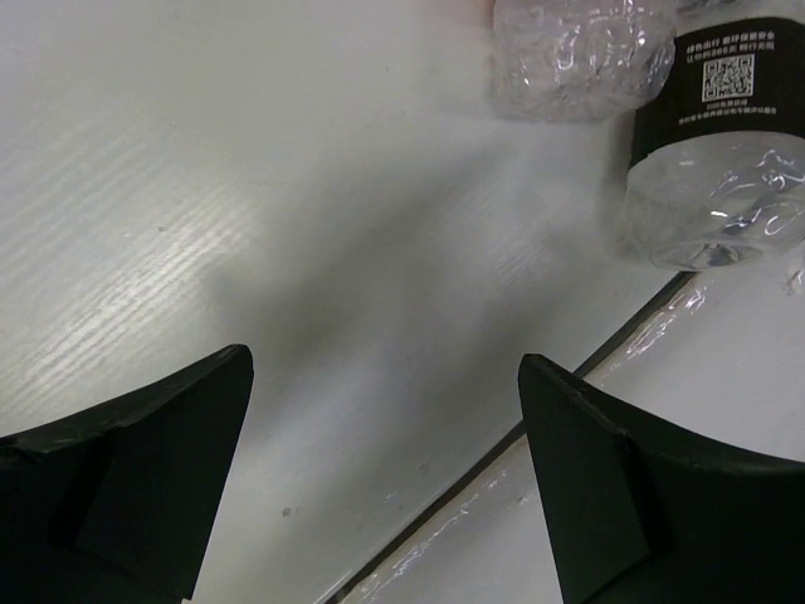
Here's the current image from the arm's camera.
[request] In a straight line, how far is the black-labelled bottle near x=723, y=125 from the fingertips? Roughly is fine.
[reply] About 14 cm.
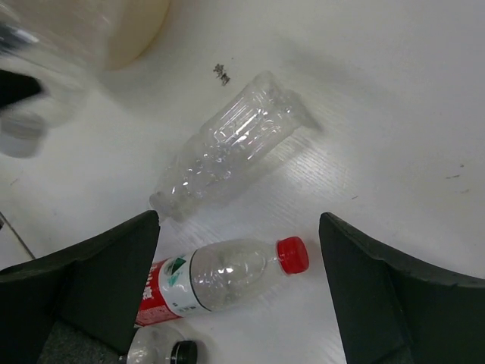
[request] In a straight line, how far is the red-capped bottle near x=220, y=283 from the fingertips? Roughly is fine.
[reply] About 15 cm.
